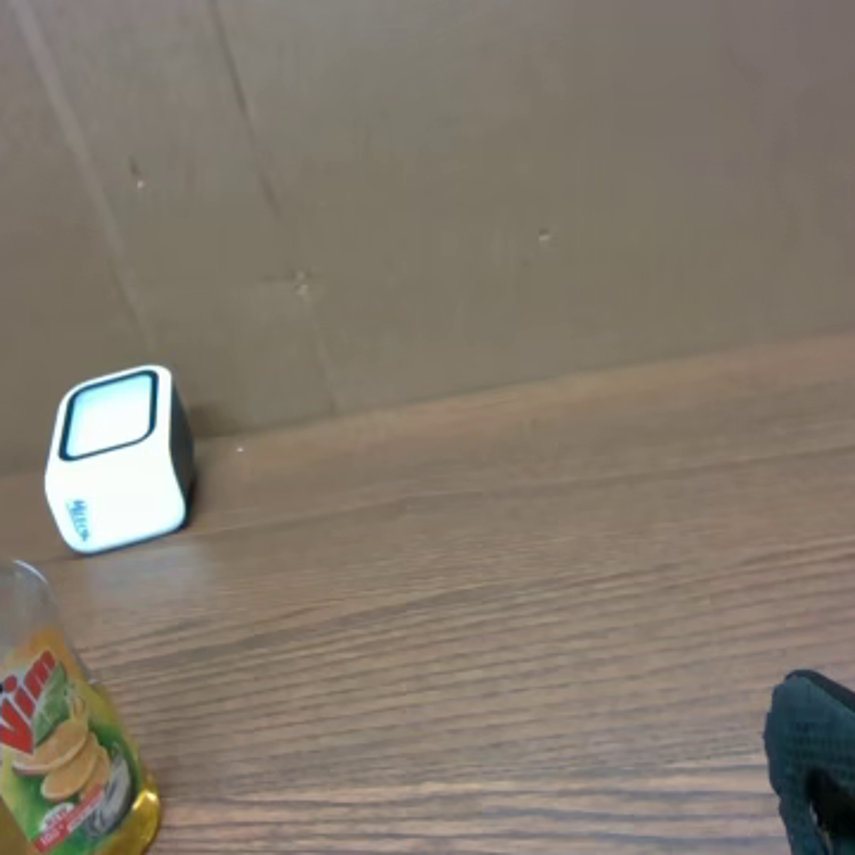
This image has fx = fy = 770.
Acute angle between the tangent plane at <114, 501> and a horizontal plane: 86°
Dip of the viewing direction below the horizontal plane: 25°
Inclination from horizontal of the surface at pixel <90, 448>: 17°
